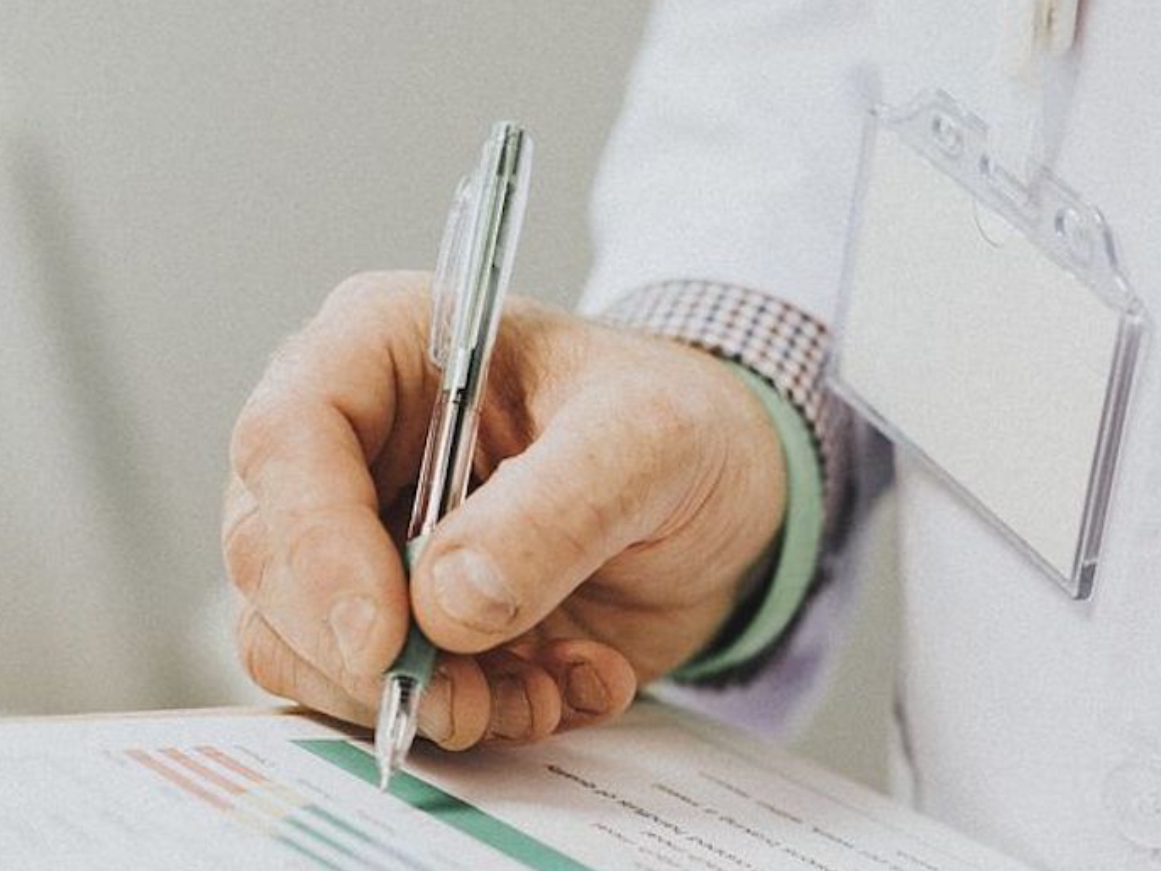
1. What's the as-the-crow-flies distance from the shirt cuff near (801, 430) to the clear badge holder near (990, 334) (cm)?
6.8
